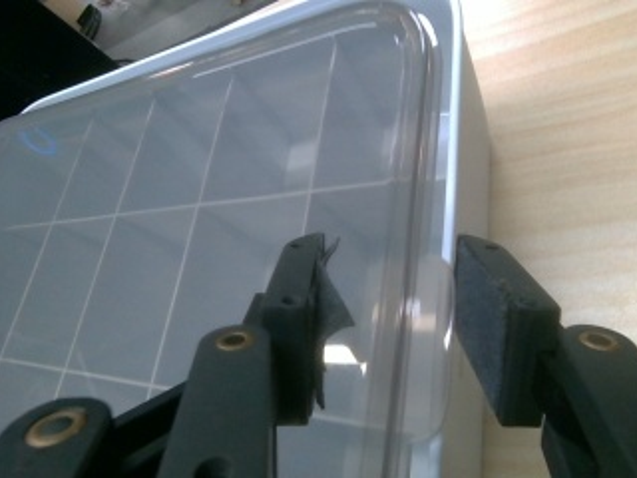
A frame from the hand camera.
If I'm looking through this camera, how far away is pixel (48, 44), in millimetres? The depth is 1038 millimetres.
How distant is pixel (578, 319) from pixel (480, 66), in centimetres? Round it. 13 centimetres
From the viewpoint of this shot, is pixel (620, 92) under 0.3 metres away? yes
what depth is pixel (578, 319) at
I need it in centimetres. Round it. The depth is 16 centimetres.
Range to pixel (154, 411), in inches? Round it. Its depth is about 3 inches.
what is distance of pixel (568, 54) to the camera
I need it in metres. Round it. It's about 0.19 metres away.
